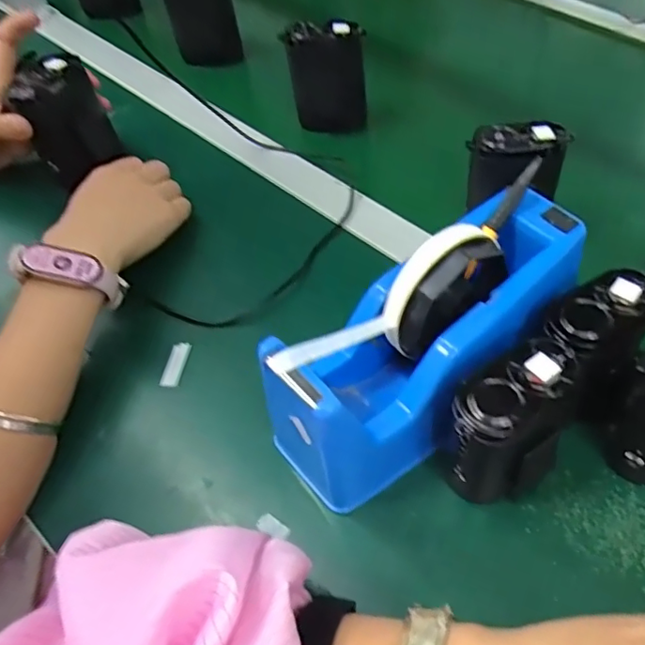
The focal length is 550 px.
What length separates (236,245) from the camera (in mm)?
474

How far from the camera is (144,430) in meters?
0.366

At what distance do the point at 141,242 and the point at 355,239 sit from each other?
0.161 meters

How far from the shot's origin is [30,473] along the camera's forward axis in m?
0.332

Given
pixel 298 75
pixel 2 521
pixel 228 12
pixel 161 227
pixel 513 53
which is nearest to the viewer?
pixel 2 521

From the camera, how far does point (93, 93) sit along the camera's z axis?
0.547 metres

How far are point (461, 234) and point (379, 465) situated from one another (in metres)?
0.137

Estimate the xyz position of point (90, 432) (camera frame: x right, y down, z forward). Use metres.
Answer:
(-0.140, 0.070, 0.359)

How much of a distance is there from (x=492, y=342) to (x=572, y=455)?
9.5 centimetres

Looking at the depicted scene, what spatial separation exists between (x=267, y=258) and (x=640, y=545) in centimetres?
33.2

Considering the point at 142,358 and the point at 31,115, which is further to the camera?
the point at 31,115

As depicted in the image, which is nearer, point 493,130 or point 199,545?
point 199,545

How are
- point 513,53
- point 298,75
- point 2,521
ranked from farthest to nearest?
1. point 513,53
2. point 298,75
3. point 2,521

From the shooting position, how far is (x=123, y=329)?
409 mm

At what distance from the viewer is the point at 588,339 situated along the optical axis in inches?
10.84

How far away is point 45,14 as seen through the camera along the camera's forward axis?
2.673 feet

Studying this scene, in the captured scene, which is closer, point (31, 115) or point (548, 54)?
point (31, 115)

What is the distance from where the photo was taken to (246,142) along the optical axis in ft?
1.777

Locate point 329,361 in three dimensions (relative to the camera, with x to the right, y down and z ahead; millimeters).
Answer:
(5, 24, 312)

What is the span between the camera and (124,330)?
1.341 ft

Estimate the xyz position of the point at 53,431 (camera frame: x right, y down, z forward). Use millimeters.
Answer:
(-159, 69, 354)

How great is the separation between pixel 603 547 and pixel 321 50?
47.3 cm

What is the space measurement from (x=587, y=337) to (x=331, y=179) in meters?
0.289
